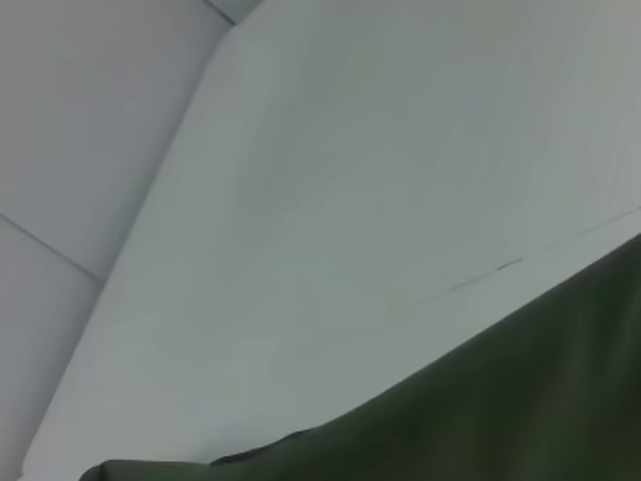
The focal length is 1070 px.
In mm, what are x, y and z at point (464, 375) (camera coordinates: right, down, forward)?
(66, 62, 494)

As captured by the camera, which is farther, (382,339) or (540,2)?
(540,2)

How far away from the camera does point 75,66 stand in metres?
1.175

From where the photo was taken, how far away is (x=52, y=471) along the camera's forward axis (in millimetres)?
895

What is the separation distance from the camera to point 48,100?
3.749 ft

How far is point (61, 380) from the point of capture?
103.2 cm

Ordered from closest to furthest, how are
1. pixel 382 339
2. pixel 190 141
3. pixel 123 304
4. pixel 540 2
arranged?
1. pixel 382 339
2. pixel 540 2
3. pixel 123 304
4. pixel 190 141

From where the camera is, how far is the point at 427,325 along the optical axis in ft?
1.794

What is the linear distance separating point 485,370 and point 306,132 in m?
0.423

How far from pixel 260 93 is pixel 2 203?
280 mm

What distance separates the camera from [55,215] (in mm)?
1106

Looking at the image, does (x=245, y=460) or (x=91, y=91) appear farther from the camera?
(x=91, y=91)

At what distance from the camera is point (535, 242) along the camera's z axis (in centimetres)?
51.1

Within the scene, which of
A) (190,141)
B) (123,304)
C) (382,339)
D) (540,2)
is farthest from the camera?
(190,141)

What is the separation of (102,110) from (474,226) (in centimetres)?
70.3

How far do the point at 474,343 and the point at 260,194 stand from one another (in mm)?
404

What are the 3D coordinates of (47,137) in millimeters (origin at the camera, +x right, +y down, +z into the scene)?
(-285, -107, 1128)

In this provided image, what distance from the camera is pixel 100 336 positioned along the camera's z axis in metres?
1.008

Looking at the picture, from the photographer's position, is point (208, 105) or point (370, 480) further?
point (208, 105)

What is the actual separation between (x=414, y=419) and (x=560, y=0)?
279mm

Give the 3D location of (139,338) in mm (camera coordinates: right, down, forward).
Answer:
(-155, 84, 917)

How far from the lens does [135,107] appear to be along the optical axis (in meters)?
1.207
